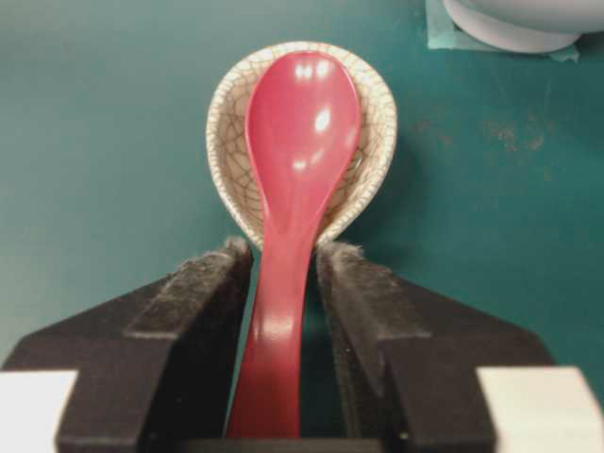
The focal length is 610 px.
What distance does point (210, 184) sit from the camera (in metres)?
0.231

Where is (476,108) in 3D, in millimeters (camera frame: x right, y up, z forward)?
(74, 54, 257)

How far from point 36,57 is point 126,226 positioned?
105mm

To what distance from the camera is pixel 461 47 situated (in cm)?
27.7

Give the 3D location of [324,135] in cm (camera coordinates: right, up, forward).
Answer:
(0.9, 3.4, 20.9)

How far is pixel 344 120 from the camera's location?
0.684ft

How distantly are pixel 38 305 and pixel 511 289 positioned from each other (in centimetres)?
15.8

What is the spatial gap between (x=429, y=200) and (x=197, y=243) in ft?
0.285

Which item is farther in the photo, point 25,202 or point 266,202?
point 25,202

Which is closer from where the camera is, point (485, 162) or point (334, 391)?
point (334, 391)

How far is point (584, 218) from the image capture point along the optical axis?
22.6 centimetres

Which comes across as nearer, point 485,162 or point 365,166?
point 365,166

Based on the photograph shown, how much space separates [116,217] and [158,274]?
0.097 feet

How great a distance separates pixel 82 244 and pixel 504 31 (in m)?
0.192

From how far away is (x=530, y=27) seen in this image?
236 mm

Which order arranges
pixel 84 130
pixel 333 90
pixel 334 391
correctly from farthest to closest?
pixel 84 130 → pixel 333 90 → pixel 334 391

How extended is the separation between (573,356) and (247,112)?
0.134m

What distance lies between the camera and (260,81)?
21.6 cm

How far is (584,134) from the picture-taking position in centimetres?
25.0

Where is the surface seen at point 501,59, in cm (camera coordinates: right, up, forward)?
(9.1, 7.9, 27.5)

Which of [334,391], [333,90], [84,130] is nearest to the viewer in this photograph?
[334,391]

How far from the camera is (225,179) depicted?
0.202 m

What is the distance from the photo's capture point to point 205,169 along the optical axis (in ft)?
0.769
